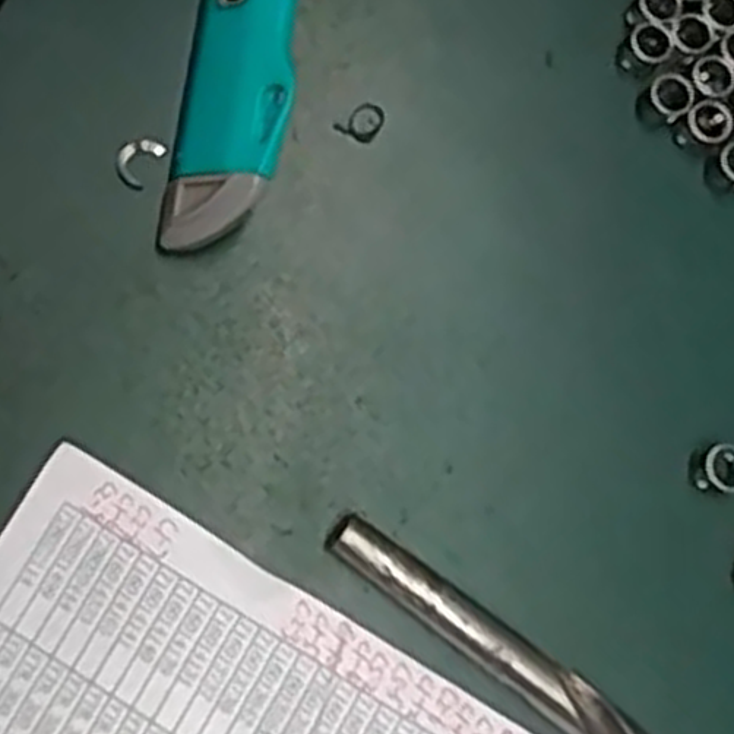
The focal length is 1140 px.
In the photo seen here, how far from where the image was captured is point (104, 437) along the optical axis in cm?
23.9

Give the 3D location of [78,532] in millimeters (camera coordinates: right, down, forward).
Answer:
(-60, 34, 235)

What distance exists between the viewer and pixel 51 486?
233mm

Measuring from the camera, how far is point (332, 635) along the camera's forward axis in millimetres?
242

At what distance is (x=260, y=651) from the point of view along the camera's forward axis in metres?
0.24

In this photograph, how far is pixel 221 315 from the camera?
0.25 metres

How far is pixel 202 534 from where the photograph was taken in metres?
0.24

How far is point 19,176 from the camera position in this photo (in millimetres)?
243

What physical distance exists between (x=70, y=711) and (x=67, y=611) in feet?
0.06

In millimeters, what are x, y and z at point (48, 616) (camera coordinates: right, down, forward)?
(-65, 50, 233)

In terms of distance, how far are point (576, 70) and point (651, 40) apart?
0.058 feet

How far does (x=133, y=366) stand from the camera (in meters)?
0.24

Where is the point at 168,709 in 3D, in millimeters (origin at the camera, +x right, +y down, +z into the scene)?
(-40, 68, 235)

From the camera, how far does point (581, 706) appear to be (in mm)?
246
